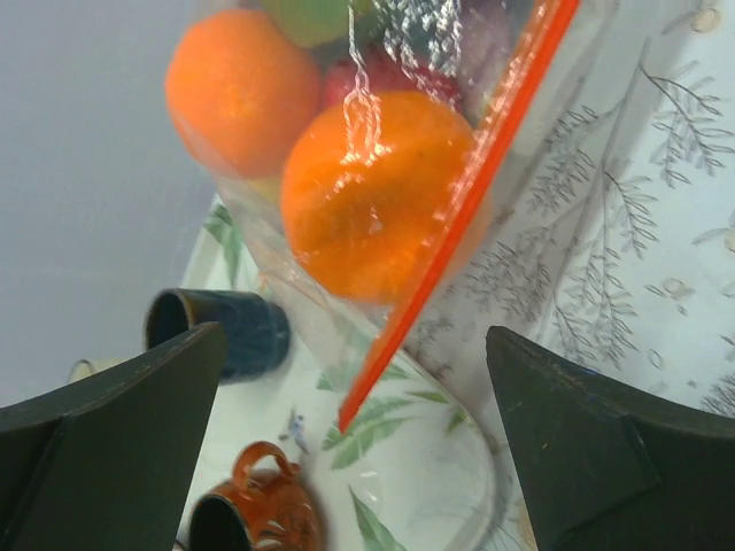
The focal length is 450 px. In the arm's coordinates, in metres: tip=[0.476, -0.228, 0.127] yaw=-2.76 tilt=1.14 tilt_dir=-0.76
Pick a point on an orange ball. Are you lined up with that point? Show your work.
Orange ball: pixel (244, 92)
Where the gripper would land, going straight down: (371, 333)
Offset right in the image ≈ -0.051 m
Offset up in the image ≈ 0.098 m
Image right, in the arm's axes = (cos(yaw), sin(yaw)) = (cos(-2.76), sin(-2.76)) = (-0.928, -0.372)
Image up, in the arm's axes = (-sin(yaw), cos(yaw)) = (0.372, -0.928)
Move = offset right × image right + offset up × image up = -0.051 × (-0.928, -0.372) + 0.098 × (0.372, -0.928) = (0.084, -0.072) m
Target = tip + move = (0.476, -0.228) + (0.084, -0.072) = (0.560, -0.300) m
Length of the move = √(0.084² + (-0.072)²) = 0.111 m
Lined up (within 0.02 m)? 0.111 ≥ 0.02, so no
